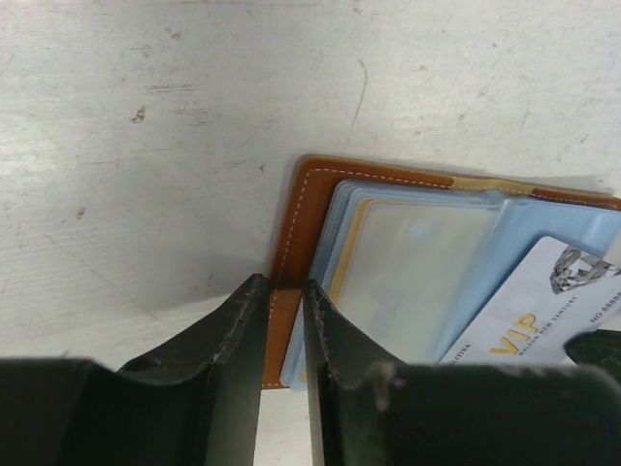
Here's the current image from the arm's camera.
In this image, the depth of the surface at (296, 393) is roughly 7.7in.
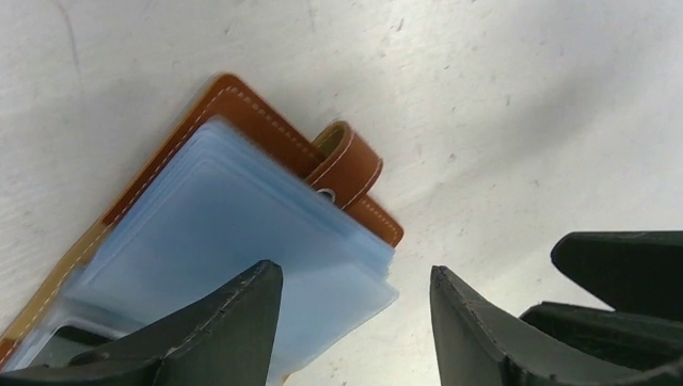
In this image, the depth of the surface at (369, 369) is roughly 9.1in.
